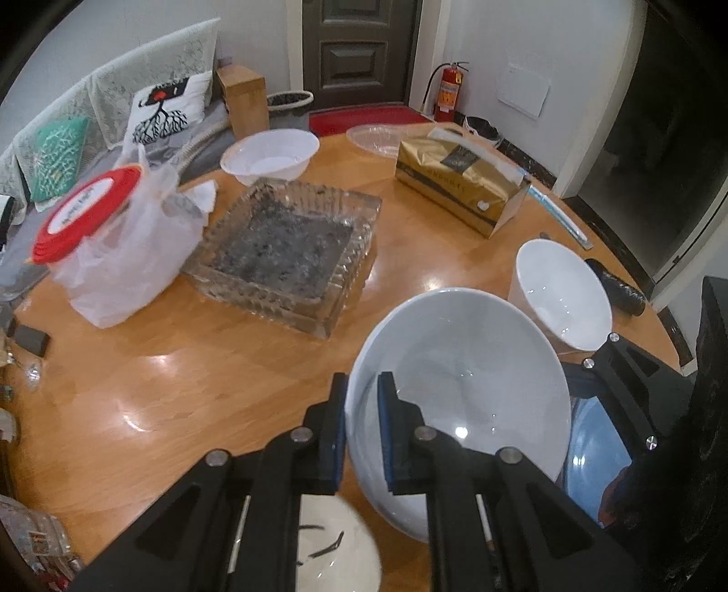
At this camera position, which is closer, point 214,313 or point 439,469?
point 439,469

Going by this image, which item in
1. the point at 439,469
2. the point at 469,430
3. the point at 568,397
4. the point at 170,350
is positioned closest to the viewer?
the point at 439,469

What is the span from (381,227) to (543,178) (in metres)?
1.594

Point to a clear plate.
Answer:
(373, 136)

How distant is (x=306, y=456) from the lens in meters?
0.075

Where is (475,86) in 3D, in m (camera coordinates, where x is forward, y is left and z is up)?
(1.302, -0.755, 1.479)

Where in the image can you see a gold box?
(460, 186)

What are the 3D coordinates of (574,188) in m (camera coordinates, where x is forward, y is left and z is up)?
(1.214, -1.292, 0.727)

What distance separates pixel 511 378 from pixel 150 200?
0.981 feet

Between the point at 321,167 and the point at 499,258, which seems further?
the point at 321,167

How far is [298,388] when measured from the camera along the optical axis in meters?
0.209

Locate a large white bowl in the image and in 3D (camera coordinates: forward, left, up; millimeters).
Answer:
(460, 391), at (157, -60, -51)

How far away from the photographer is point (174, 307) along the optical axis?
0.780 feet

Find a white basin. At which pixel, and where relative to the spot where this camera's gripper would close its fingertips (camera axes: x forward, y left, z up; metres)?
(270, 154), offset (0.245, 0.145, 0.278)

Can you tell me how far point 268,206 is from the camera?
0.288 metres

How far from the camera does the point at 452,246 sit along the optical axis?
0.299 metres

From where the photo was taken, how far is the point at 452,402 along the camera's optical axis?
156mm

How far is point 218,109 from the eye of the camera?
0.816 metres

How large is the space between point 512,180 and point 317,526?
15.02 inches

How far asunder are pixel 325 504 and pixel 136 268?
243 mm

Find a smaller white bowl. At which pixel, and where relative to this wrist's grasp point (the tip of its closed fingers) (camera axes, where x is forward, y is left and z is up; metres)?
(564,296), offset (0.110, -0.216, 0.047)

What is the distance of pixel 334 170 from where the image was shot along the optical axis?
0.366 m

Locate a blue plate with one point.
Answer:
[596, 460]
